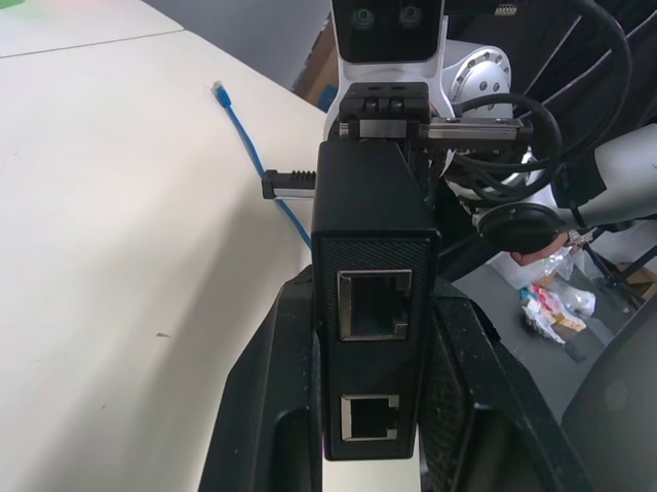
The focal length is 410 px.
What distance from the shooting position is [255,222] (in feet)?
1.068

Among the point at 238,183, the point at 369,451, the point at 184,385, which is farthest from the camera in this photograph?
the point at 238,183

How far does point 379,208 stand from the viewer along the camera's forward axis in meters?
0.074

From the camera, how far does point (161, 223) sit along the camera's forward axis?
27.0 centimetres

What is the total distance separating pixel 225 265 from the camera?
27.2 centimetres

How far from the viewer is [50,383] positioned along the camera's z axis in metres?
0.169

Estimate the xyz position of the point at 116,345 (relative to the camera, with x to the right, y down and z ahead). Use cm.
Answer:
(-10.2, 4.8, 19.5)

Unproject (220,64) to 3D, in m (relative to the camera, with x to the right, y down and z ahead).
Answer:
(-0.146, -0.249, 0.544)

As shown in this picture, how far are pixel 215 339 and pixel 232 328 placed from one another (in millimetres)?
14

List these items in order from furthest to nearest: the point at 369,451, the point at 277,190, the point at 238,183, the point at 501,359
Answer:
the point at 238,183 > the point at 277,190 > the point at 369,451 > the point at 501,359

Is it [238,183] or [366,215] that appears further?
[238,183]

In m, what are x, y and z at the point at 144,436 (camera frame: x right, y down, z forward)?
(-0.079, 0.082, 0.173)

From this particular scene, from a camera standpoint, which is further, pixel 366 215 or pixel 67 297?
pixel 67 297

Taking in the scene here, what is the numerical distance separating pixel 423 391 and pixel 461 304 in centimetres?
1.8

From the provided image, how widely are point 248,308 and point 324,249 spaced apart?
0.199 metres

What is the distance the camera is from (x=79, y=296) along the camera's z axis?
20.3 centimetres

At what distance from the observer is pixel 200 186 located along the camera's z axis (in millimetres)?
322

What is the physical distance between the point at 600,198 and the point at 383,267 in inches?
12.73

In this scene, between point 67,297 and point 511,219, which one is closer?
point 67,297

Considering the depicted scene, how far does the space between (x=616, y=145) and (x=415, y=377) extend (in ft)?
1.106

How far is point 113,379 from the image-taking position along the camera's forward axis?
183 mm

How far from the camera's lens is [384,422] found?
0.081 m

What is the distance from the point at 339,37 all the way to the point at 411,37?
29 mm
